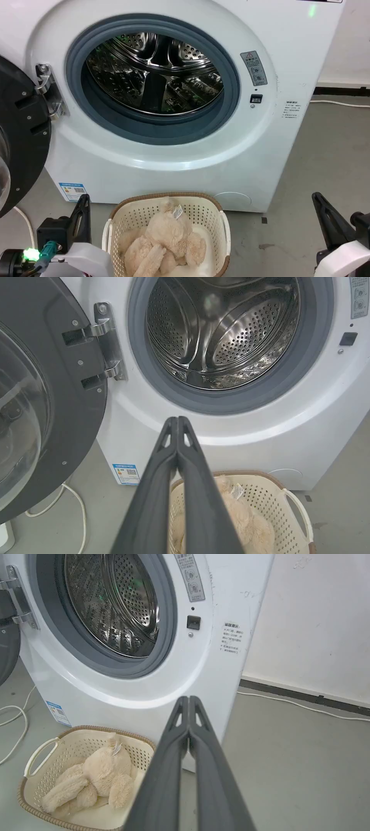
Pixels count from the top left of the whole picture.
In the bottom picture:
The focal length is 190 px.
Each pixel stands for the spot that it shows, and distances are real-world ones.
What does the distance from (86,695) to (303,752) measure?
757mm

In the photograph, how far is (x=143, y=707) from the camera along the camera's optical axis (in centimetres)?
47.1

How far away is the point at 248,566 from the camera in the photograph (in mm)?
232

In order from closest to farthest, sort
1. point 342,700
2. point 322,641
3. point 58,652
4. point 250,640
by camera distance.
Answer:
point 250,640
point 58,652
point 322,641
point 342,700

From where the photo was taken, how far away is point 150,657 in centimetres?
38.7

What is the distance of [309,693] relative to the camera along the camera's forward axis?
0.85 m

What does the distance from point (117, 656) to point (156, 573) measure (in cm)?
29.1

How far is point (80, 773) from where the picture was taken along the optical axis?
1.475 feet

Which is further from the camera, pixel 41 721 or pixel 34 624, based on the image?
pixel 41 721

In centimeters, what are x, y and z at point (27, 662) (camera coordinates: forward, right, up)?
(53.1, -45.6, 8.8)

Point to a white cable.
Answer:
(27,724)

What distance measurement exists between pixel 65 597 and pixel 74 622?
0.06 metres

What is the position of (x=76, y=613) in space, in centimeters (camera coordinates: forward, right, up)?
(49.4, -29.2, 21.2)

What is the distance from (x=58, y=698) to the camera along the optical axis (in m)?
0.59

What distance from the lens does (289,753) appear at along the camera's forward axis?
0.68 metres

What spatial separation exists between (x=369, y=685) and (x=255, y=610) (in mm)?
826

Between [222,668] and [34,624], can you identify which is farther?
[34,624]

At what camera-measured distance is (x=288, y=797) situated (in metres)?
0.57
